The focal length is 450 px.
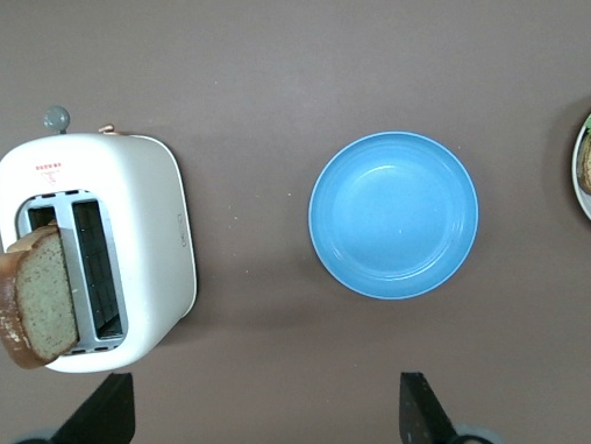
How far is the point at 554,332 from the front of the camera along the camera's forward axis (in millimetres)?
565

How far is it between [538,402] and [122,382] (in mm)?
596

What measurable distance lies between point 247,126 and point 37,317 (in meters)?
0.303

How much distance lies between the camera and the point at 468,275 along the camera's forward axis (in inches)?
22.01

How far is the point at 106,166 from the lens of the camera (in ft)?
1.304

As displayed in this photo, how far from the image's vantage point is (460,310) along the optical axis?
0.565 m

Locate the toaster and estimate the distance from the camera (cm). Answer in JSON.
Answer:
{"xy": [154, 242], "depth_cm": 43.4}

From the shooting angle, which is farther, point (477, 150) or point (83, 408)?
point (477, 150)

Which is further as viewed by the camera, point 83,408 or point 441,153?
point 441,153

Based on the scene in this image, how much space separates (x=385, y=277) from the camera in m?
0.554

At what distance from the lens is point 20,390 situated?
1.980 ft

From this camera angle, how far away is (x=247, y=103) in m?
0.539

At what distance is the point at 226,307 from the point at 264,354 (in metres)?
0.079

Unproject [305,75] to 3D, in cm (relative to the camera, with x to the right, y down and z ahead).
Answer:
(1.2, -17.5, 53.2)

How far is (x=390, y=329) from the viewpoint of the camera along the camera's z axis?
0.572 meters

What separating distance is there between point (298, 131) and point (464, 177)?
0.666 ft

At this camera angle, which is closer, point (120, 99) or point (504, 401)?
point (120, 99)

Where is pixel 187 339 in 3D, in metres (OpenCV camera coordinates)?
(-0.139, 0.151, 0.584)
